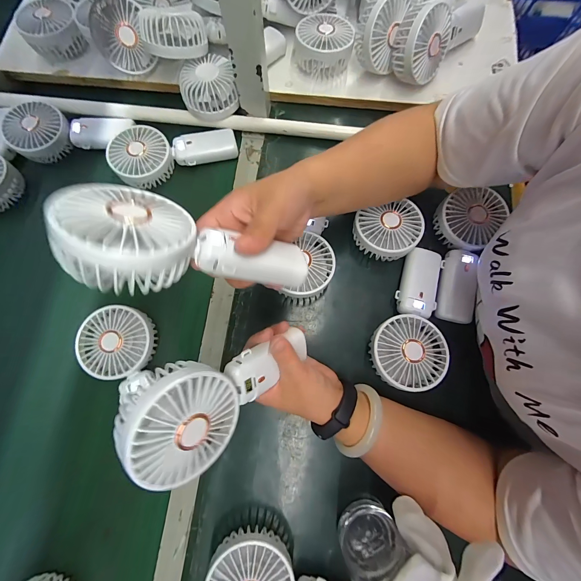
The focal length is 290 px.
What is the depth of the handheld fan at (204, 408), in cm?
26.4
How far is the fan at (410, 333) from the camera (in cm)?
37.0
